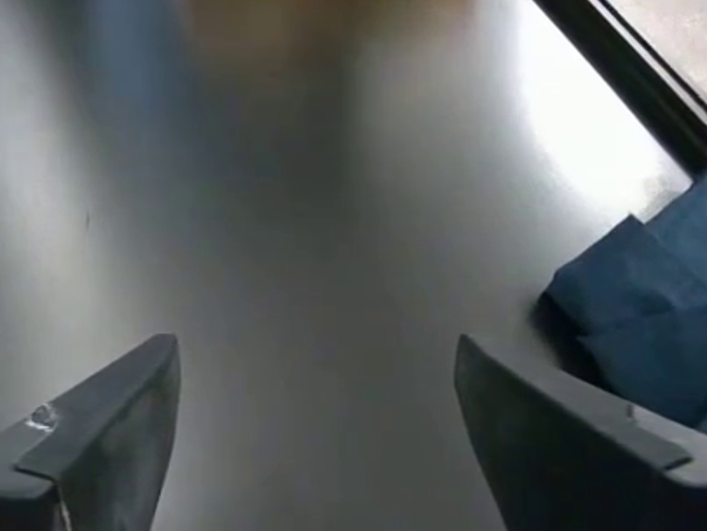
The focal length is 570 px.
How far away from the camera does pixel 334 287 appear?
0.980 feet

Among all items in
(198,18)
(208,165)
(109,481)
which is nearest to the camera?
(109,481)

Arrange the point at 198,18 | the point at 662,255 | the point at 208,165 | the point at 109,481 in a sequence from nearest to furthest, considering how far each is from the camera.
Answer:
the point at 109,481
the point at 662,255
the point at 208,165
the point at 198,18

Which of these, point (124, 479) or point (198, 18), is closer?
point (124, 479)

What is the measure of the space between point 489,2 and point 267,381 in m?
0.334

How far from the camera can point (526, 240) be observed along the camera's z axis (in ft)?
1.100

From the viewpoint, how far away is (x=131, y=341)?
0.264 metres

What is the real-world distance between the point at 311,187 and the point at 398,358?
0.360 feet

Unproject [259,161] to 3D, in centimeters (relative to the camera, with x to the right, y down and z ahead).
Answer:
(-5.6, -6.1, 32.9)

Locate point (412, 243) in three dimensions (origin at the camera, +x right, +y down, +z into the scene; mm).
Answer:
(31, -12, 321)

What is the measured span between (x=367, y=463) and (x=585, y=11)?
14.26 inches

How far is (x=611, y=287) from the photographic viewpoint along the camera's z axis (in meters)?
0.290

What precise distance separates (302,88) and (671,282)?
9.09 inches

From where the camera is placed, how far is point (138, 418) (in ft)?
0.250

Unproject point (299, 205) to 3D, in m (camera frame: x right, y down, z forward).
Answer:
(-0.031, -0.034, 0.319)

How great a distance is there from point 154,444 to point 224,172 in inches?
10.00

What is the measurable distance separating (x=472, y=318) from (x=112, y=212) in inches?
7.87

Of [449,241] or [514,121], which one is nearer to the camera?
[449,241]

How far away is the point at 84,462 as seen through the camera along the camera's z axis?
0.059 metres

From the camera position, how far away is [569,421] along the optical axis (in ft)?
0.252

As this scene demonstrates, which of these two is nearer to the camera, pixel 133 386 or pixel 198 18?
pixel 133 386

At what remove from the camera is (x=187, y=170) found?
0.317 meters

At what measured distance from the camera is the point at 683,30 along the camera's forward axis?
1.906 m
